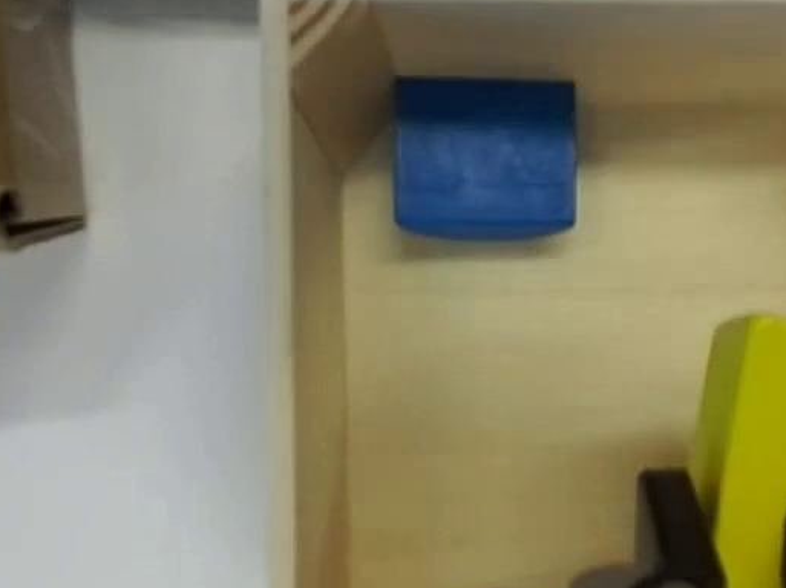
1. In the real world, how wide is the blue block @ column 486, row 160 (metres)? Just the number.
0.04
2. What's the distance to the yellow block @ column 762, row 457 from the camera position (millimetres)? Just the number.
160
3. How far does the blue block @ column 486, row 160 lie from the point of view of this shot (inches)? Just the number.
9
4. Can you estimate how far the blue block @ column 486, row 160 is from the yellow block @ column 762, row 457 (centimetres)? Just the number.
9
